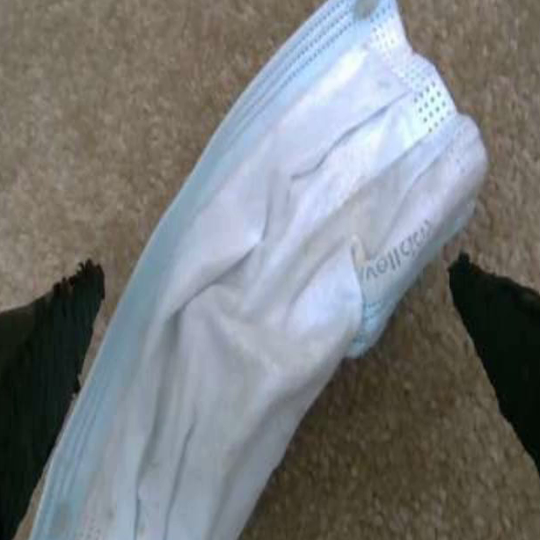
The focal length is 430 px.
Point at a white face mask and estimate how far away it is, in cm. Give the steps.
Location: (261, 335)
Edges: (158, 224), (347, 358)
Apparent span = √((347 − 158)² + (358 − 224)²) = 232 px
Actual span ≈ 6.4 cm
Distance = focal length × actual span / apparent span = 430 × 6.4 / 232 = 11.9 cm
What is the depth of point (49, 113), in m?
0.167
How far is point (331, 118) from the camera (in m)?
0.128
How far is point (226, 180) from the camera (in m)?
0.132
